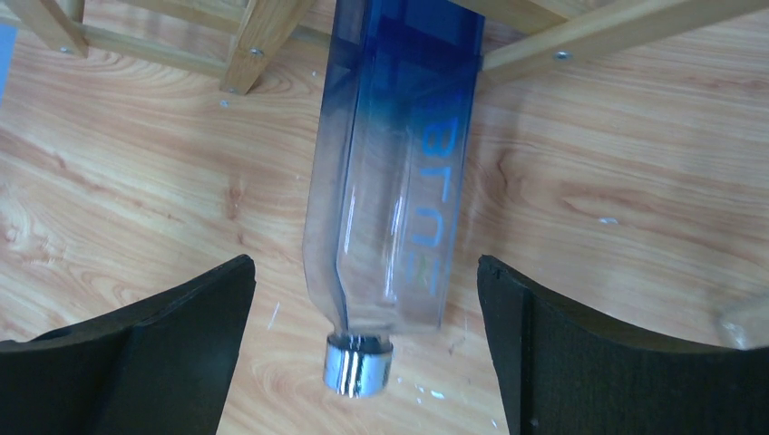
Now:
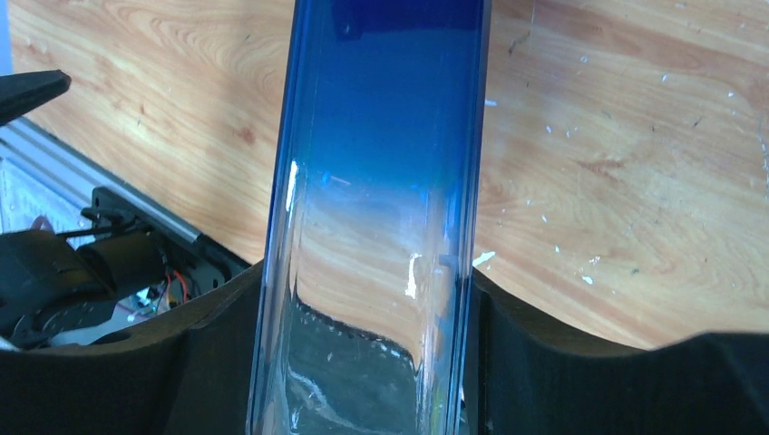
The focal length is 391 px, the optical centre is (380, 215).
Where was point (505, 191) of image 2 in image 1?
out of view
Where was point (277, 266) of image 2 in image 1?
moved
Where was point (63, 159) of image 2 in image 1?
out of view
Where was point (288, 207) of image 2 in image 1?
moved
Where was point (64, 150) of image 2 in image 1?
out of view
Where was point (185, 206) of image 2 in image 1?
out of view
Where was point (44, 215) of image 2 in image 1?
out of view
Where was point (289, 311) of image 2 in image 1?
moved
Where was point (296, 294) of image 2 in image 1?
moved
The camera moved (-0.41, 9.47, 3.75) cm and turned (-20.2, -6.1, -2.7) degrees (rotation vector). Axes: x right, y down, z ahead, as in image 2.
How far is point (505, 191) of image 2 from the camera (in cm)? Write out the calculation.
Match in image 1: out of view, so can't triangulate
Estimated depth ≈ 24.9 cm
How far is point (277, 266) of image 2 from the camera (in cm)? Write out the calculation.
Match in image 1: it moved, so can't triangulate
Estimated depth ≈ 11.5 cm
